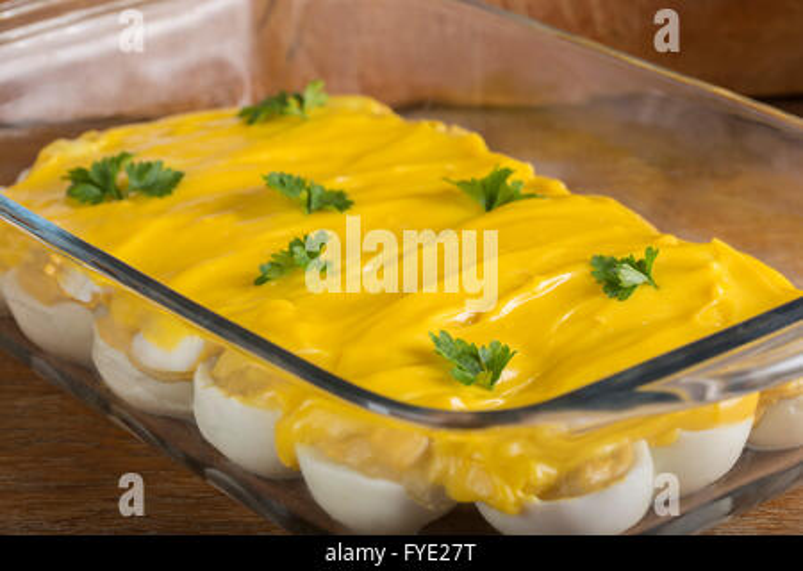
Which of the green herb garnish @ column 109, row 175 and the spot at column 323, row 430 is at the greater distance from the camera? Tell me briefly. Looks like the green herb garnish @ column 109, row 175.
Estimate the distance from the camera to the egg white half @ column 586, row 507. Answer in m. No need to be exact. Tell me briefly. It's about 0.56m away.
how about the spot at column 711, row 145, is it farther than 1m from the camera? No
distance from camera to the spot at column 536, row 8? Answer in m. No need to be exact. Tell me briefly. I'd estimate 0.95m.
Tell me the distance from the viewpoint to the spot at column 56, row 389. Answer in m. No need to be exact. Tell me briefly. 0.69m, roughly.
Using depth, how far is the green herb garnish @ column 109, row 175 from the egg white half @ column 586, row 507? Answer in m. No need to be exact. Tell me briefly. ~0.25m
